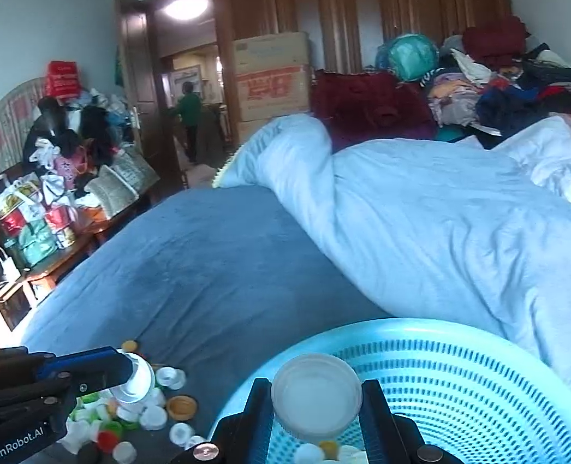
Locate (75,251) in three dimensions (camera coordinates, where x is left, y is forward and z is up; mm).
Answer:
(1048, 1449, -45)

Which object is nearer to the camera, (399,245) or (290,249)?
(399,245)

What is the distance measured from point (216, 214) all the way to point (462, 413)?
974 millimetres

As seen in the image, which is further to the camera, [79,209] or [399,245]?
[79,209]

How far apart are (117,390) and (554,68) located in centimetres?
181.9

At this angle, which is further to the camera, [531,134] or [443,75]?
[443,75]

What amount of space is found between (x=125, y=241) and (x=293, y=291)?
687 millimetres

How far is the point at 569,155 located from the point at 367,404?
1279 millimetres

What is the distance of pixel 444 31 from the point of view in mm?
1699

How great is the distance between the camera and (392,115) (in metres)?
1.518

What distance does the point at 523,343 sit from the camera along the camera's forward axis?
0.354 metres

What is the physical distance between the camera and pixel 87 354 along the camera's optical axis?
0.567ft

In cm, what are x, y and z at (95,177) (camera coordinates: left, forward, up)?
(111.9, 175.8, 37.3)

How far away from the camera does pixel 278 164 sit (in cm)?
106.7

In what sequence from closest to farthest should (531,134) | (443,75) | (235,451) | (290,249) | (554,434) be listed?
(235,451), (554,434), (290,249), (531,134), (443,75)

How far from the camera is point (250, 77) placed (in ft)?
5.671

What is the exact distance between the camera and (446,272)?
547 mm

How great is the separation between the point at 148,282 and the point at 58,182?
4.245 feet

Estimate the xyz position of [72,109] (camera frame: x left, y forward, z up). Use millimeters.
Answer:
(1289, 1673, 818)

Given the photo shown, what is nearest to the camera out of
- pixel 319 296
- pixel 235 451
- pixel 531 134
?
pixel 235 451

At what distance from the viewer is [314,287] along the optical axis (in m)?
0.653

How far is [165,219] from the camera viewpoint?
3.862ft

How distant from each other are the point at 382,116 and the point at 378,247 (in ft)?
3.603
